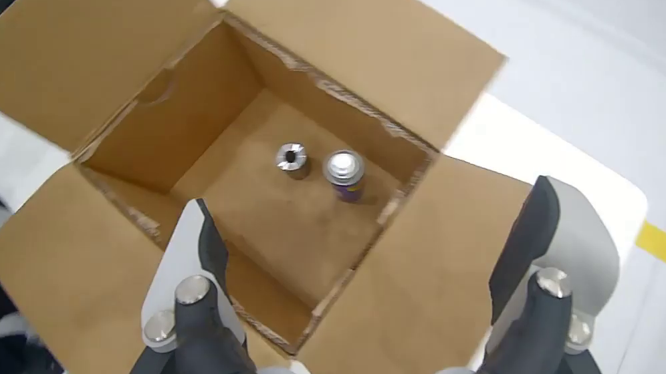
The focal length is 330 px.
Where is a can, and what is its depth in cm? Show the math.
Pixel: (344, 165)
Opposite edges: (323, 173), (363, 177)
Size in pixels = √((363 - 323)² + (177 - 173)²) = 40 px
Physical size ≈ 4.6 cm
Depth = focal length · physical size / size in pixels = 330 · 4.6 / 40 = 37.9 cm
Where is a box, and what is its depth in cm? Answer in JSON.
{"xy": [171, 99], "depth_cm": 38.4}
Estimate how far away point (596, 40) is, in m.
1.301
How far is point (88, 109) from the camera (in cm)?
32.0
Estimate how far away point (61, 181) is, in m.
0.306
